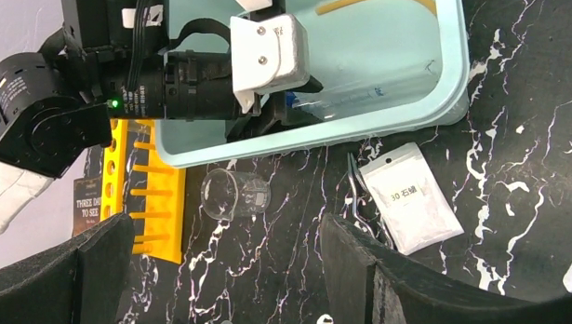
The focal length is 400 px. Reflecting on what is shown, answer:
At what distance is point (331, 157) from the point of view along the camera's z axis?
45.7cm

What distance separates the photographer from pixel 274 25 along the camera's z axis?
25.5 centimetres

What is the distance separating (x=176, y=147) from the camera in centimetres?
41.0

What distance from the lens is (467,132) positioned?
0.38 metres

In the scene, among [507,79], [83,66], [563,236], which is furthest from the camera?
[507,79]

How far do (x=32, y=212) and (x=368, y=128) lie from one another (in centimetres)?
74.7

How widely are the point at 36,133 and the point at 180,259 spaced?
366mm

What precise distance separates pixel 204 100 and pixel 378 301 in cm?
25.1

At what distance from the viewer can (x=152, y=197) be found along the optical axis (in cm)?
60.6

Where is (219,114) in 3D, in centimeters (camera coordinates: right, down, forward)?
(-5.4, -3.8, 32.5)

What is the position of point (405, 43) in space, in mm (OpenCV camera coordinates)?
(117, -118, 419)

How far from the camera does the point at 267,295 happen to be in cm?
48.7

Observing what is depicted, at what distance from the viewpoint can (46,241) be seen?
79.1 cm

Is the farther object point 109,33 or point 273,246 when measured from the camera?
point 273,246

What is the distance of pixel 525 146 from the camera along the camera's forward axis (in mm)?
356

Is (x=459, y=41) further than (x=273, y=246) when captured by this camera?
No

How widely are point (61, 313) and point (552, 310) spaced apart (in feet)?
0.29

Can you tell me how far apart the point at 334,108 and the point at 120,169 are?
30.4 cm

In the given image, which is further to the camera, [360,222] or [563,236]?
[360,222]

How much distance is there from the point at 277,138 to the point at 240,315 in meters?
0.29

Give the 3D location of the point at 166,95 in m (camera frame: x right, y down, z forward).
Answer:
(-0.091, -0.051, 0.302)

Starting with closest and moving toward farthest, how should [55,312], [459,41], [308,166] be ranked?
[55,312]
[459,41]
[308,166]

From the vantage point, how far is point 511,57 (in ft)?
1.21
